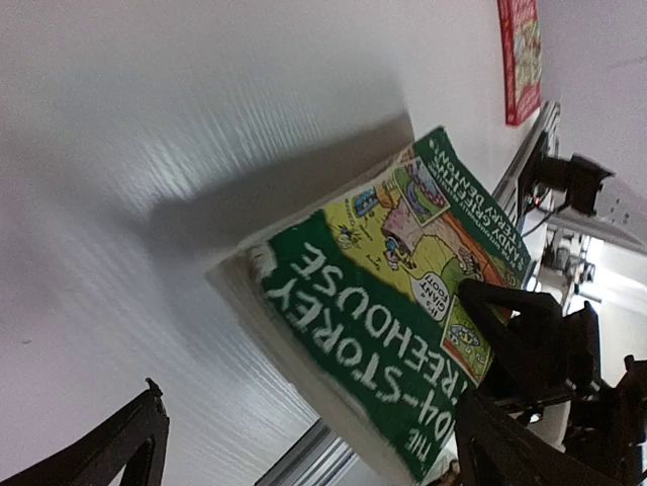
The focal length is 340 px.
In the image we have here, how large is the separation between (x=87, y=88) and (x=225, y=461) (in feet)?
0.815

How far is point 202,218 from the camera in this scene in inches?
6.07

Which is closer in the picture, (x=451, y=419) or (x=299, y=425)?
(x=451, y=419)

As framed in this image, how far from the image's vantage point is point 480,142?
1.152 feet

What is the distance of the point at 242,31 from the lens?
0.449ft

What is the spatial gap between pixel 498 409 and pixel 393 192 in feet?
0.445

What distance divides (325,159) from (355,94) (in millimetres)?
46

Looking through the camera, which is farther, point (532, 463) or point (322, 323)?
point (322, 323)

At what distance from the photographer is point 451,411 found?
14.7 centimetres

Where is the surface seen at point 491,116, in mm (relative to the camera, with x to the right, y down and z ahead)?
(214, -145, 361)

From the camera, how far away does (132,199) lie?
0.128 m

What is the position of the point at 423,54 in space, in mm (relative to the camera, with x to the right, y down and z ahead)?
(85, -142, 233)

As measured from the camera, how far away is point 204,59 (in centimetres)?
13.0

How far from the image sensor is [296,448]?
274 mm

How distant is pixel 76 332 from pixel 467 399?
15.4 centimetres

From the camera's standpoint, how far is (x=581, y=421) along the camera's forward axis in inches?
6.92

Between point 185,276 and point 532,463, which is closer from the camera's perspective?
point 532,463
